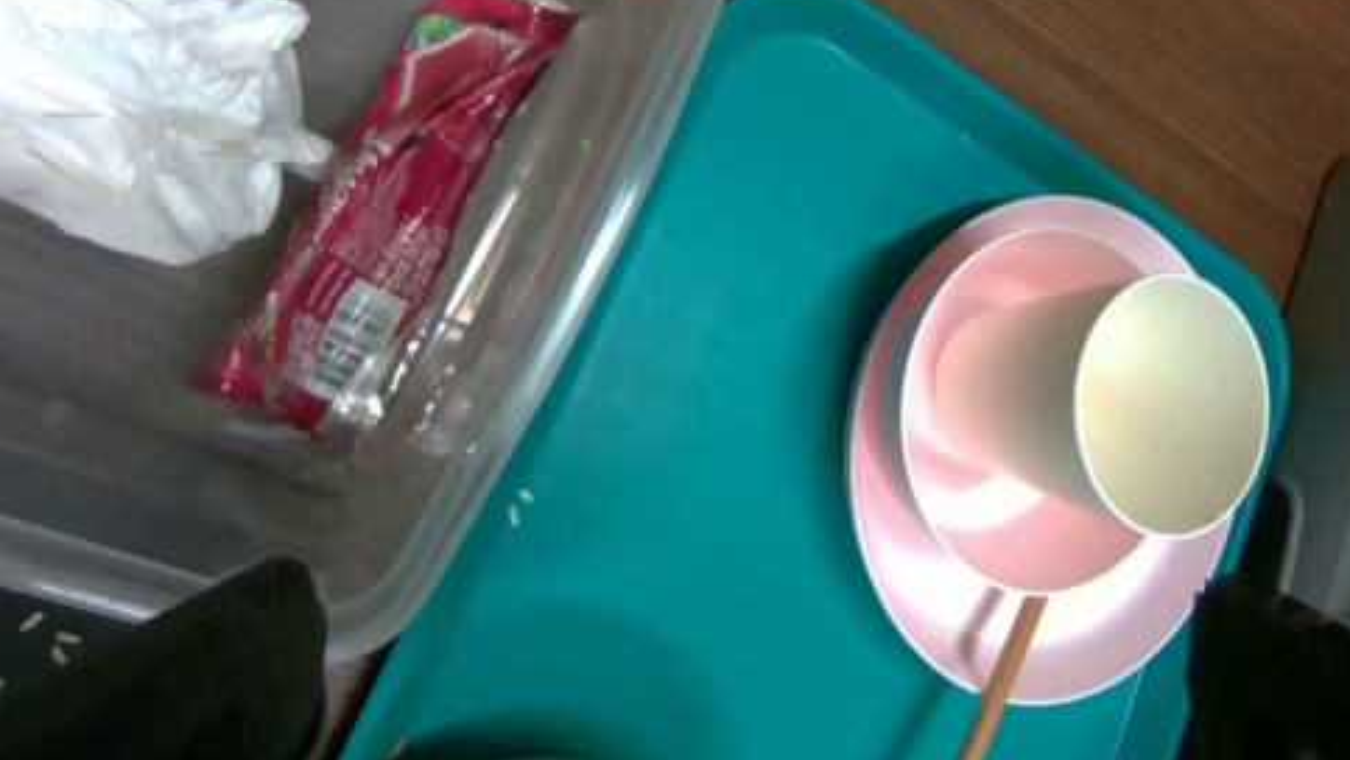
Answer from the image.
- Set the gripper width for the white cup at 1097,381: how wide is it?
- Around 95 mm across.
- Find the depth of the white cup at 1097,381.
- Around 254 mm.
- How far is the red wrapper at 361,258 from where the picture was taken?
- Looks like 243 mm.
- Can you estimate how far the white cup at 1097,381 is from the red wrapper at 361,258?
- About 204 mm apart.
